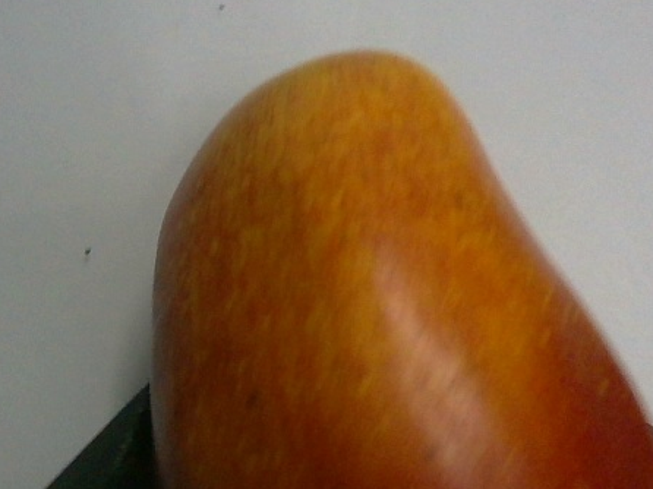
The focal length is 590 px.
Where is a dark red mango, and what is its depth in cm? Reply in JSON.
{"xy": [394, 365], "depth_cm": 5.9}
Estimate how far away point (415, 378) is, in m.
0.059
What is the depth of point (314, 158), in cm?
7.0
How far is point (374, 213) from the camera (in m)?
0.066
